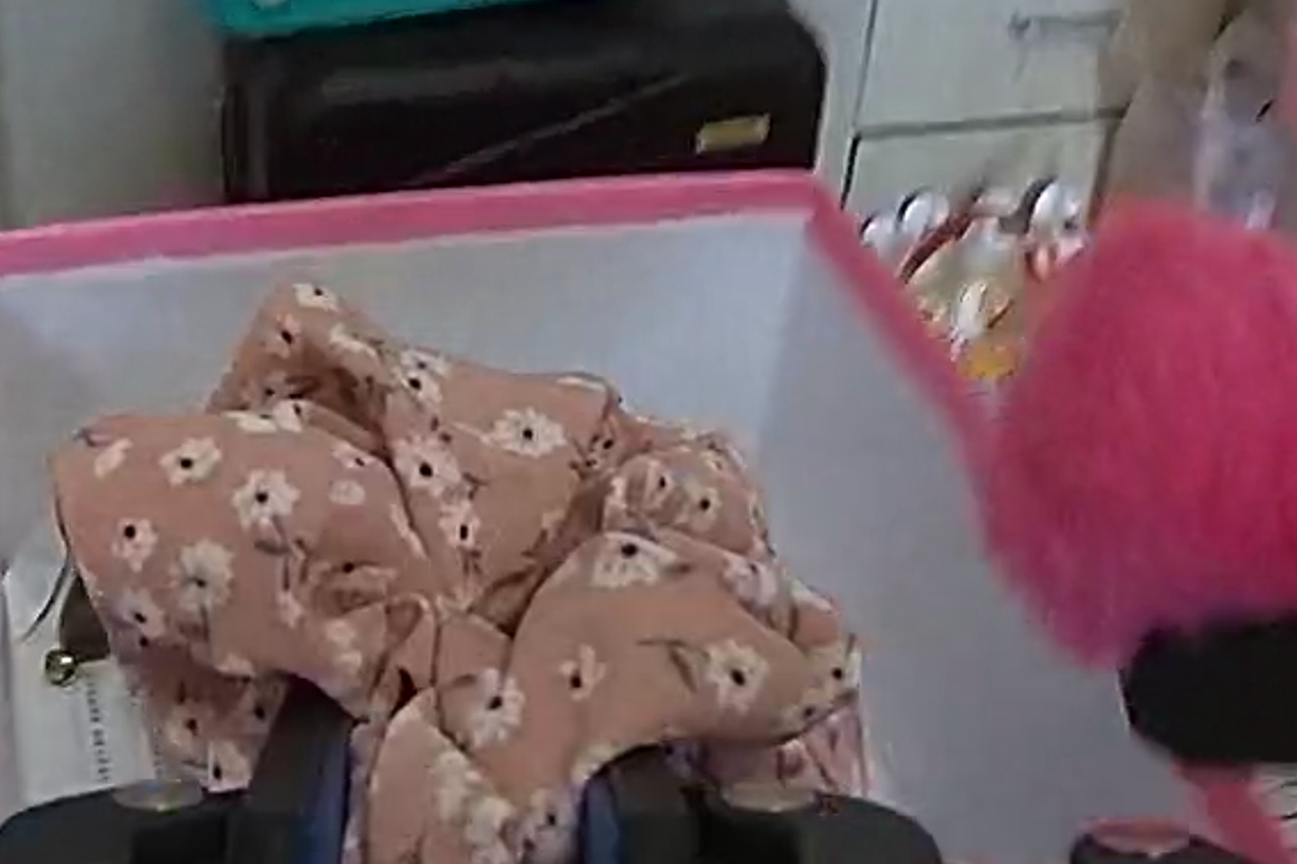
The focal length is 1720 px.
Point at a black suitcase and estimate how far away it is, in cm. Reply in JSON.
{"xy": [521, 92], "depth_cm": 95.1}
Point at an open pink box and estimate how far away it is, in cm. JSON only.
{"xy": [395, 230], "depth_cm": 37.7}
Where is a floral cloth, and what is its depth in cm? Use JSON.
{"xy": [441, 562], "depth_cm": 14.7}
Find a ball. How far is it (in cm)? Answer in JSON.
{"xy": [1231, 459], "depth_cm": 14.8}
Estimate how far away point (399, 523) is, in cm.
14.6
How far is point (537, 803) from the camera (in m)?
0.130
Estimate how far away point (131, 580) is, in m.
0.145
